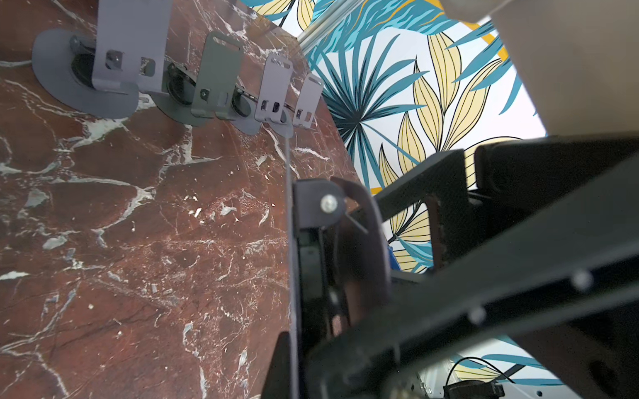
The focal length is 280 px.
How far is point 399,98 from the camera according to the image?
0.698m

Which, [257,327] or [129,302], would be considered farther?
[257,327]

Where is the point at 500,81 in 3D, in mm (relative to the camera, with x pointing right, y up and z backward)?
(368, 230, -602)

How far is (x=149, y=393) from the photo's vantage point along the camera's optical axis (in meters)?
0.194

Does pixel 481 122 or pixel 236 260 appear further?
pixel 481 122

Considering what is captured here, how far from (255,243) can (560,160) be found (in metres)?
0.294

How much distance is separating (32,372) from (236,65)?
294mm

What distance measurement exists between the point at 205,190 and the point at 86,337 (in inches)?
6.20

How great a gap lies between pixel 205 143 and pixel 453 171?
0.287 m

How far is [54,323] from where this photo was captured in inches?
6.42

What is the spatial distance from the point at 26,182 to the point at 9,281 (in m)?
0.062

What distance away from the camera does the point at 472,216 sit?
0.401 ft

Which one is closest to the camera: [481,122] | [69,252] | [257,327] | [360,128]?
[69,252]

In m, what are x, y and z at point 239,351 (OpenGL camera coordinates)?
(-0.077, -0.134, -0.265)

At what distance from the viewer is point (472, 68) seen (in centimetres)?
62.2

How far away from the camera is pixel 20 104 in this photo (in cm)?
18.3

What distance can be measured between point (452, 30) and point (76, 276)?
29.83 inches

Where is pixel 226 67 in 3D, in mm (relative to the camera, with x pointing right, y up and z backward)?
(-105, 138, -296)

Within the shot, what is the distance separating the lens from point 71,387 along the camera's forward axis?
0.161m

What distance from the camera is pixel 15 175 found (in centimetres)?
16.8

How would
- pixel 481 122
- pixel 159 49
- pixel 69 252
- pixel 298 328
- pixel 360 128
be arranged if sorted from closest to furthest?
pixel 298 328 → pixel 69 252 → pixel 159 49 → pixel 481 122 → pixel 360 128

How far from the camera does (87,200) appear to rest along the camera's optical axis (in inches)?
7.85
